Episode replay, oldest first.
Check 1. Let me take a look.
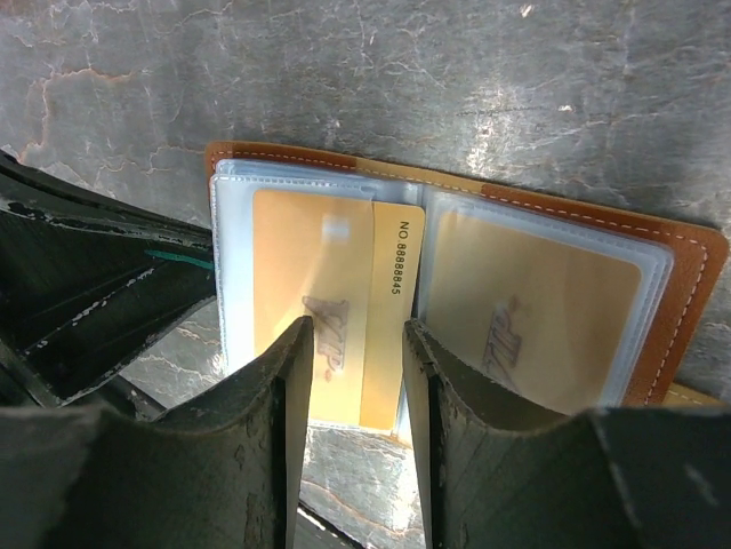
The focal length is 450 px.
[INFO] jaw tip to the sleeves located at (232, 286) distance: 4.7 cm
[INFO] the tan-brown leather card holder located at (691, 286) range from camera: 10.7 cm
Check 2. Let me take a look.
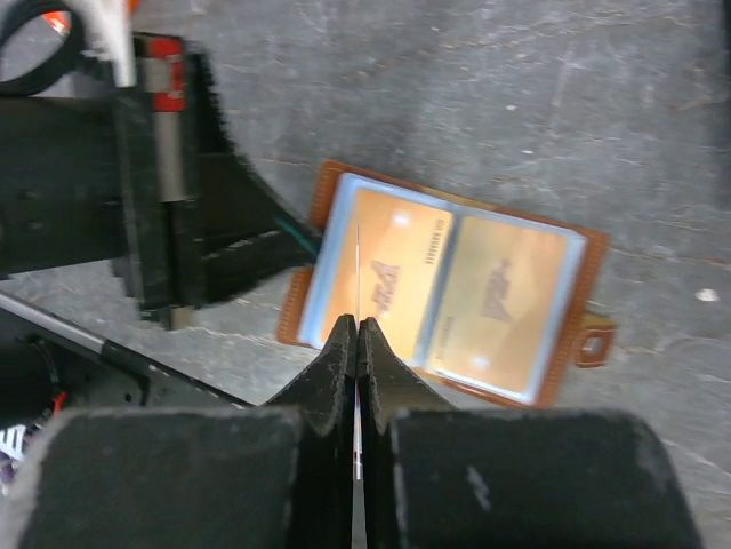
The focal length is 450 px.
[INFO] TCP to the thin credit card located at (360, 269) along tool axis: 8.0 cm
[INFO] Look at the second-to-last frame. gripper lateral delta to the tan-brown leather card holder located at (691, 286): Right: 8.1 cm
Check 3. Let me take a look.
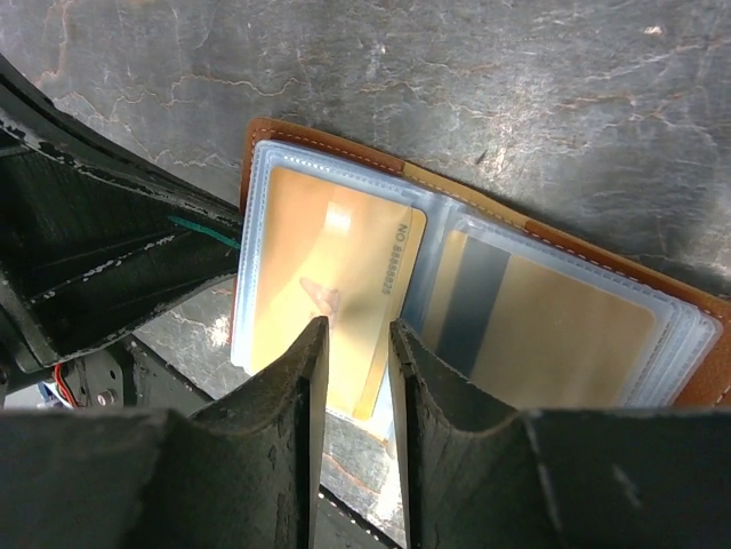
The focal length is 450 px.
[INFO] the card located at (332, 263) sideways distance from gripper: Left: 0.8 cm
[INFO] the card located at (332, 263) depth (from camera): 14.6 cm
